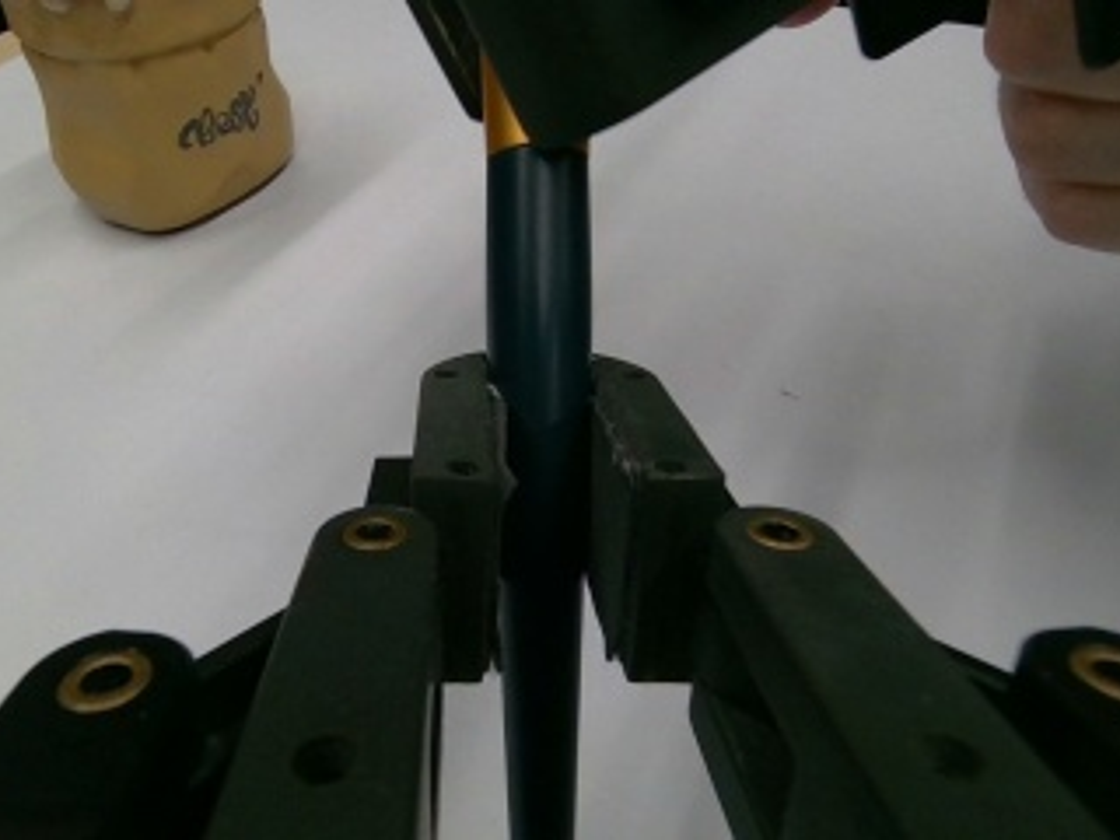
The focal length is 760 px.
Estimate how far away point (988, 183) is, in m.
0.277
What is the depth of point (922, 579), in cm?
17.2
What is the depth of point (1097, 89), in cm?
13.2
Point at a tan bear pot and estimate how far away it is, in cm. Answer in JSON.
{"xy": [159, 85], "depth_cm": 23.1}
